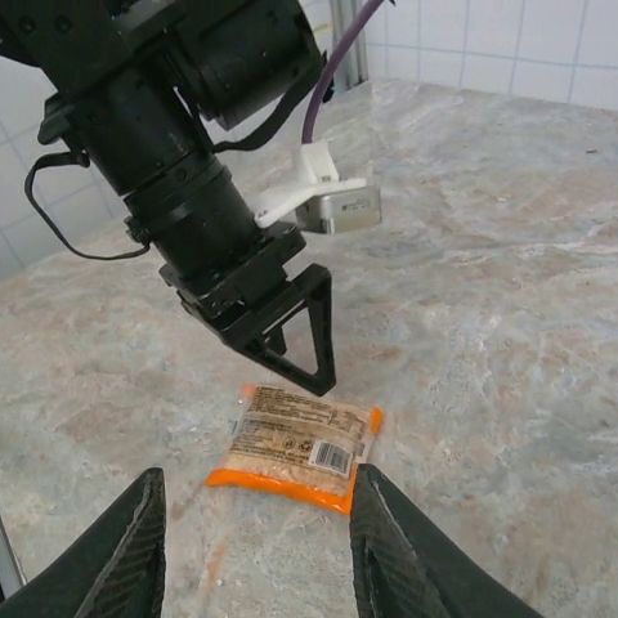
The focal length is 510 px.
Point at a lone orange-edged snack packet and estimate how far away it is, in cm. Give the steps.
Position in the image: (299, 438)
Opposite edges: (234, 434), (363, 462)
Apparent span = sqrt((363 - 234)^2 + (462 - 434)^2) = 132 px
Real span: about 8.3 cm
Distance from the camera = focal length * real span / apparent span = 510 * 8.3 / 132 = 32.1 cm
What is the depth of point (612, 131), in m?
0.513
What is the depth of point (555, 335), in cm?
34.4
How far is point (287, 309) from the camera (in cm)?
25.9
